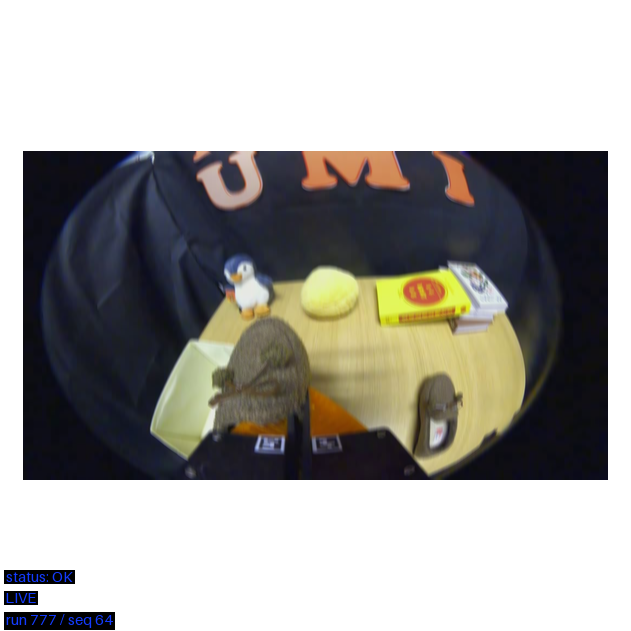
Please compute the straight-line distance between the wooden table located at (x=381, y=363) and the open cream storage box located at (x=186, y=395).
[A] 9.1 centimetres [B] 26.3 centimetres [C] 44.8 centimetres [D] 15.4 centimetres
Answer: [C]
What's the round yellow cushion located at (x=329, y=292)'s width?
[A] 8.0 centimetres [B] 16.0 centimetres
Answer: [B]
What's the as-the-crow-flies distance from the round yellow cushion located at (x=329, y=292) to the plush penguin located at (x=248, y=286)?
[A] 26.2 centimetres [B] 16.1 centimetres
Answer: [A]
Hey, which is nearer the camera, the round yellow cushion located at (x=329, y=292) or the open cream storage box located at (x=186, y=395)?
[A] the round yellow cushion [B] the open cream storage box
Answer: [B]
